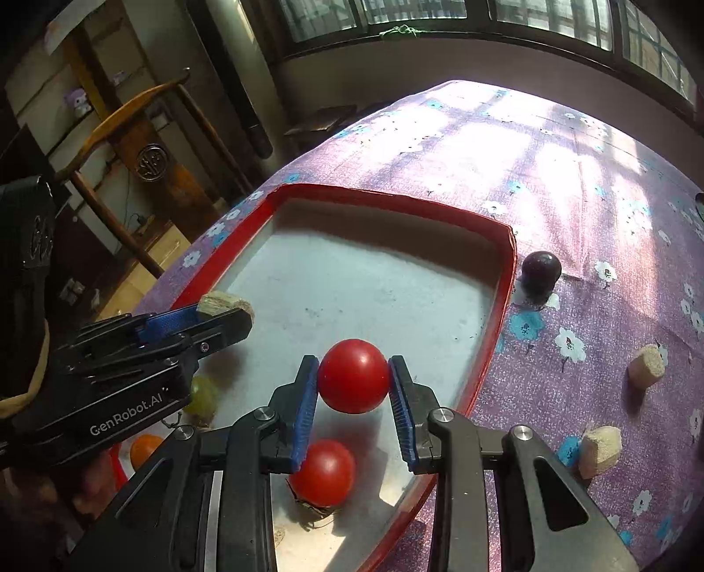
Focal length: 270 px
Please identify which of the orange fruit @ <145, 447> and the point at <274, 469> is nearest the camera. The point at <274, 469>
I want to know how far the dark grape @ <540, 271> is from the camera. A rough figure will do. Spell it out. Five inches
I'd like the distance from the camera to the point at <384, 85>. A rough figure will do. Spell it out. Forty-two inches
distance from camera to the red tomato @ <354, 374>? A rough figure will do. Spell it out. Four inches
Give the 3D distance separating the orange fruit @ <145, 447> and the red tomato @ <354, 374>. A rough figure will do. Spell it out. Six inches
